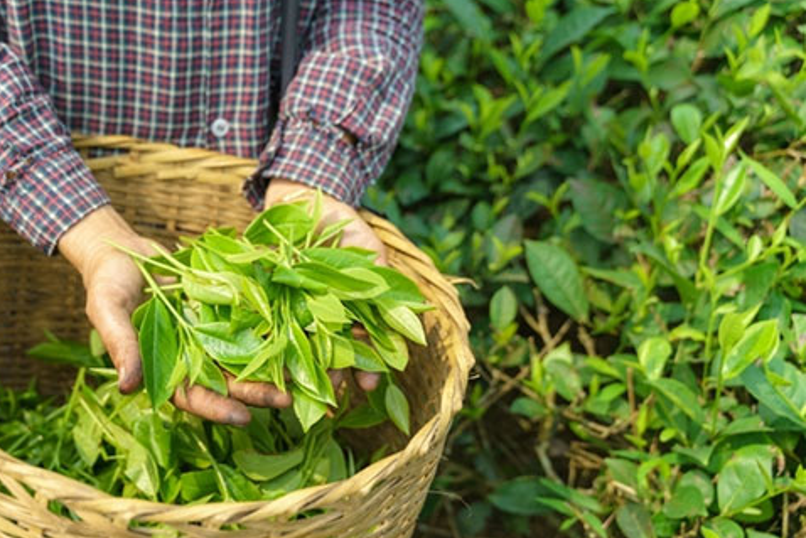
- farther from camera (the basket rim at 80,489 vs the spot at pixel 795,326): spot at pixel 795,326
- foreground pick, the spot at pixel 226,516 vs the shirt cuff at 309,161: spot at pixel 226,516
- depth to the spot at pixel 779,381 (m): 1.47
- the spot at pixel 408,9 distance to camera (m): 1.75
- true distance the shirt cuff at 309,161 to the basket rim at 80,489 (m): 0.53
